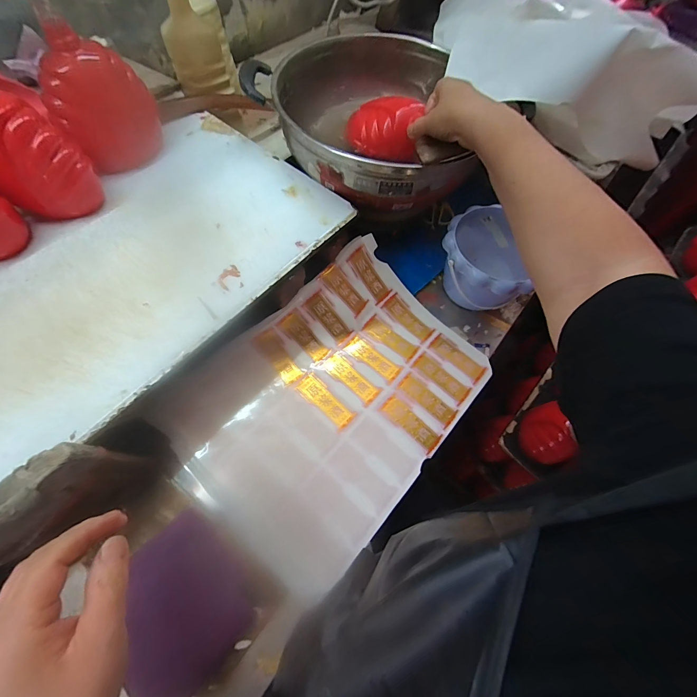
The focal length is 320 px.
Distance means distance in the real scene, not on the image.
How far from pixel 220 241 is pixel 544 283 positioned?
0.384 meters

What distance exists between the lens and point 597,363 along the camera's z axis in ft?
0.912

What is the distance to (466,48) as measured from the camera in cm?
50.2

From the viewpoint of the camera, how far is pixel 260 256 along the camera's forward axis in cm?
41.2

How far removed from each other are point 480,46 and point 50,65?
1.897 feet

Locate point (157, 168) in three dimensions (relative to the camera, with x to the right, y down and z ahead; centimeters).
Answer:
(-28.1, -26.4, 46.8)

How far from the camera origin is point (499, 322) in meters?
0.550

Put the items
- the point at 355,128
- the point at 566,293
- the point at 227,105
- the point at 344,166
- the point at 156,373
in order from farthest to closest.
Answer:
the point at 227,105 > the point at 355,128 > the point at 344,166 > the point at 156,373 > the point at 566,293

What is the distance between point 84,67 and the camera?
0.381 meters

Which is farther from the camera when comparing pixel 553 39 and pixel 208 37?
pixel 208 37

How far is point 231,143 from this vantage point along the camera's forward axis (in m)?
0.502

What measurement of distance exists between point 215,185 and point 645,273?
1.653 feet

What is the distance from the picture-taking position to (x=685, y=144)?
94.8cm

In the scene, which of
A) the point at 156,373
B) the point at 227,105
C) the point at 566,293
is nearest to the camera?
the point at 566,293

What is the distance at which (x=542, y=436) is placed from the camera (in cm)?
55.6

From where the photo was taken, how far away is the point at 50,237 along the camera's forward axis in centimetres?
41.8

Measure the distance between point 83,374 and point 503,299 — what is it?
0.540 m

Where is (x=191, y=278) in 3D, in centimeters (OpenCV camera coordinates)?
(-19.3, -8.6, 39.2)

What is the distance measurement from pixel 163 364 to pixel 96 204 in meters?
0.271

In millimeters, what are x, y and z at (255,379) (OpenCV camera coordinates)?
(-137, 46, 469)

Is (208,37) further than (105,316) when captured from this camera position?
Yes

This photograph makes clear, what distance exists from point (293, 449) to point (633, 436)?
36.4 cm

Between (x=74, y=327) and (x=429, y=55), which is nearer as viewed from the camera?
(x=74, y=327)
